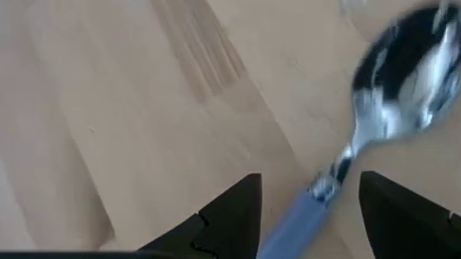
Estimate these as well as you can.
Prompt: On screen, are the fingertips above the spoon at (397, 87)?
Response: no

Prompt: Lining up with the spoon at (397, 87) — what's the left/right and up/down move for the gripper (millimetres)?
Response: right by 32, up by 29

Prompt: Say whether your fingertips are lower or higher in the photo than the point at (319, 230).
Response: higher

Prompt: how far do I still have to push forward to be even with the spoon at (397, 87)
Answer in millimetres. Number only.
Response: 17

